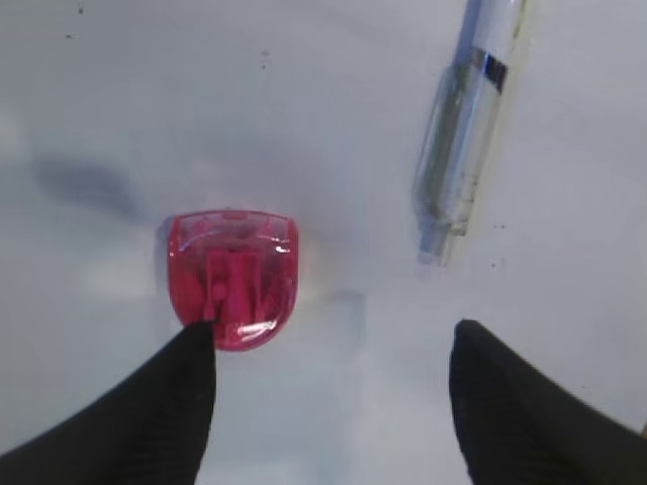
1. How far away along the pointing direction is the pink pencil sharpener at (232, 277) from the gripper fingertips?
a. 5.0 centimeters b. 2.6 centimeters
b
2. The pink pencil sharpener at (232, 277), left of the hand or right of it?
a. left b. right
a
